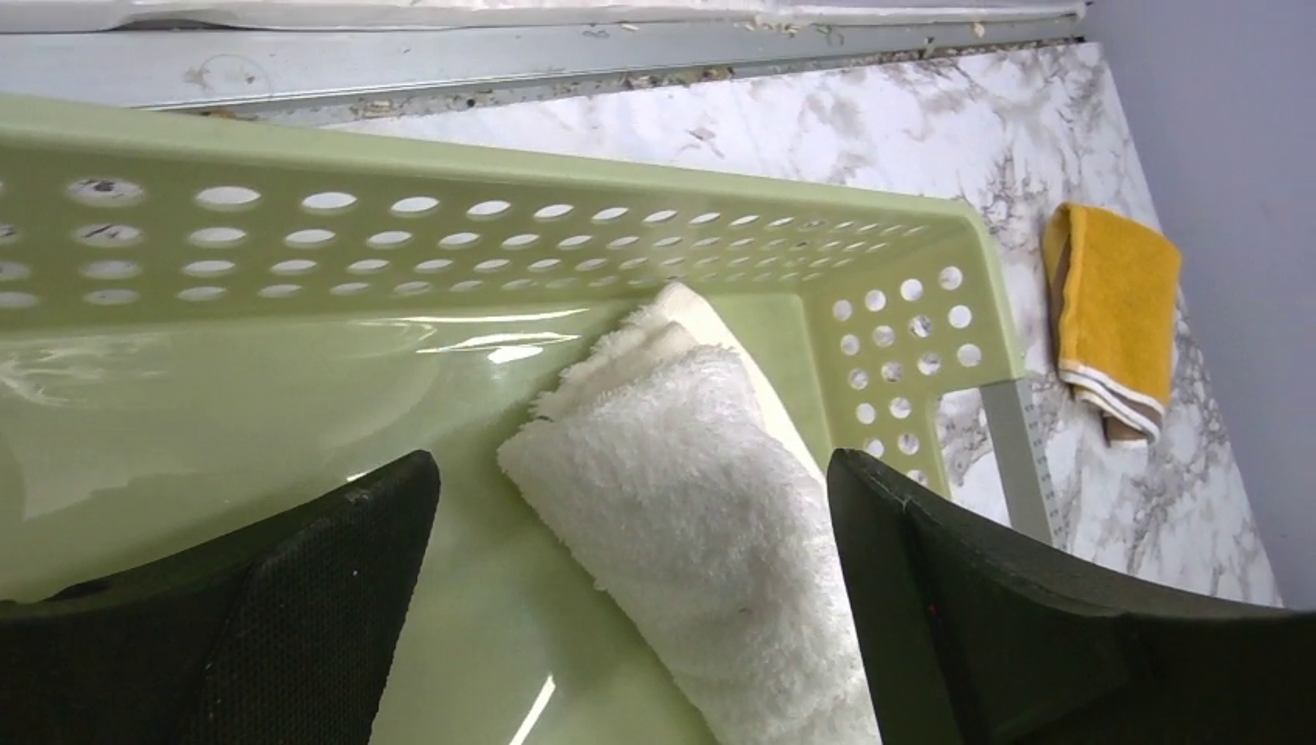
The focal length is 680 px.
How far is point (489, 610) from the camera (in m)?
0.19
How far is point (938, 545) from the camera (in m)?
0.09
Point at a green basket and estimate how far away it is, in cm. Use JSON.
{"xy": [298, 301], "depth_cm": 16.0}
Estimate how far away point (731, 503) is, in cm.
17.7
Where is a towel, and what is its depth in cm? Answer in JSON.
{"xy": [1111, 259], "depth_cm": 46.7}
